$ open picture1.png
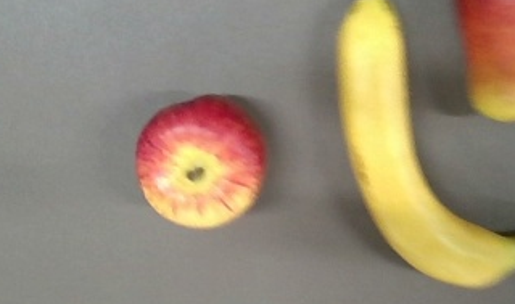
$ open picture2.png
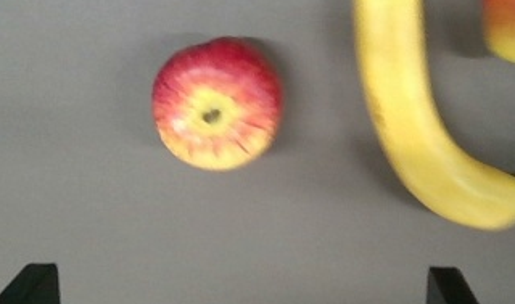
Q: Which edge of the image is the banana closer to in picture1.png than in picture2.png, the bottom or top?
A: Bottom
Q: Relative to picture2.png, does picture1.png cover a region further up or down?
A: Up
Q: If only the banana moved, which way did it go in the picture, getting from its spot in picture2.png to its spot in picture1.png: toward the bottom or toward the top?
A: Toward the bottom
